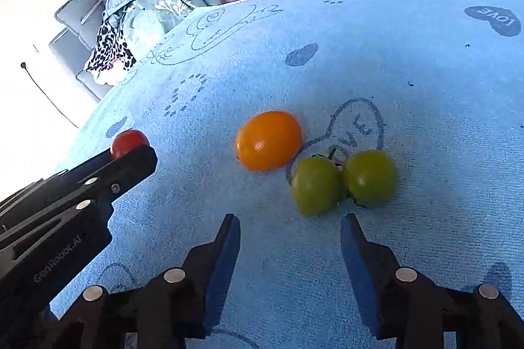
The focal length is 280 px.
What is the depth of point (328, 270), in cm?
13.4
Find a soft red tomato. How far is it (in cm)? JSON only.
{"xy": [128, 141], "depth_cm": 15.4}
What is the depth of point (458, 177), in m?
0.139
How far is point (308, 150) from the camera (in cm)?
19.0
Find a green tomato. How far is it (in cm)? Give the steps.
Location: (369, 172)
Opposite edges: (364, 151), (378, 206)
Apparent size = √((378 - 364)² + (206 - 151)²) = 57 px
True size ≈ 2.9 cm
Depth = focal length × true size / apparent size = 280 × 2.9 / 57 = 14.2 cm
